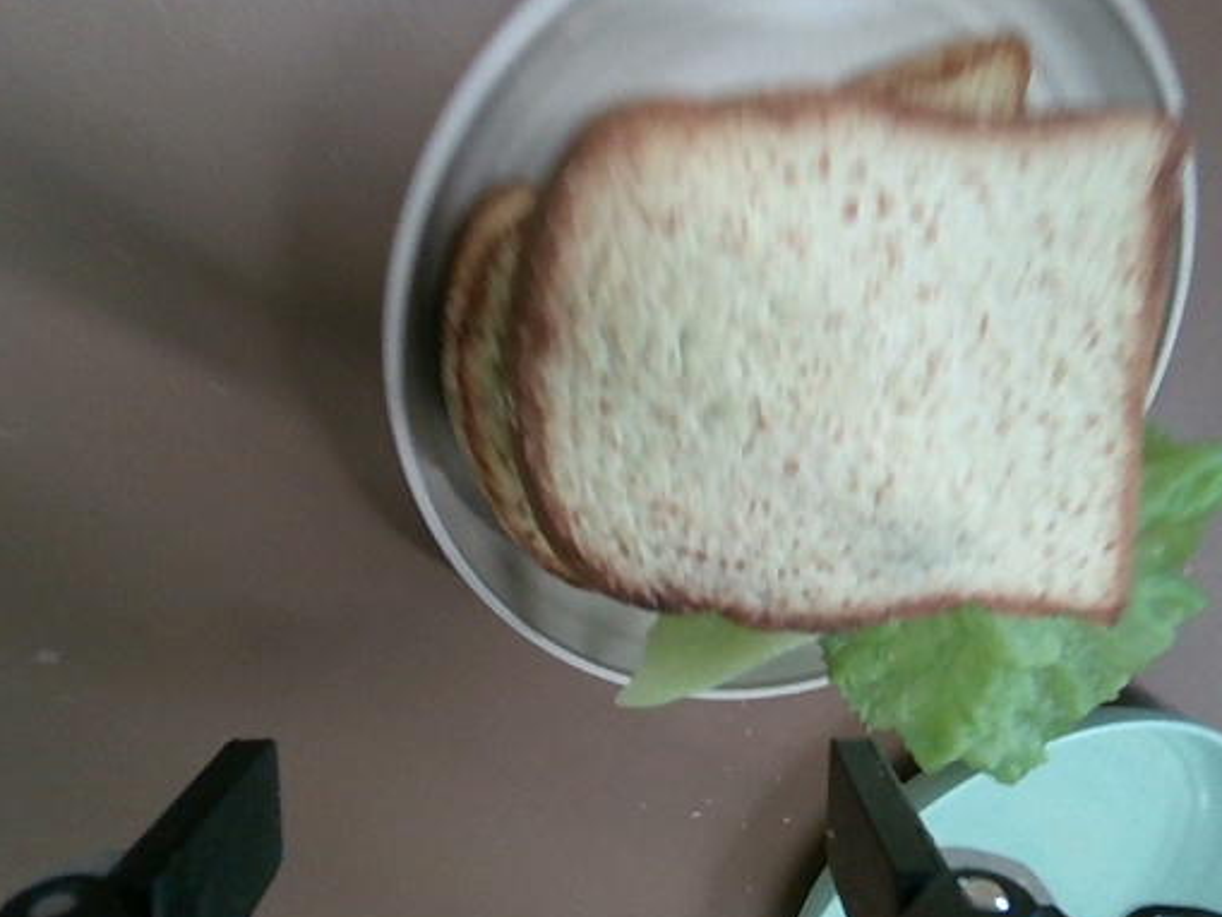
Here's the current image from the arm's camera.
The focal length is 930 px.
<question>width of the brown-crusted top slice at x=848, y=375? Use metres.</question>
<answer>~0.105 metres.</answer>
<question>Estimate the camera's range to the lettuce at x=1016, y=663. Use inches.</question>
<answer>~7.2 inches.</answer>
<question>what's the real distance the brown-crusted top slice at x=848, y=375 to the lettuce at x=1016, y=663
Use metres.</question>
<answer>~0.080 metres.</answer>
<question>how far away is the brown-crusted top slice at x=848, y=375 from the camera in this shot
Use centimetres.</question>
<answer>~14.7 centimetres.</answer>
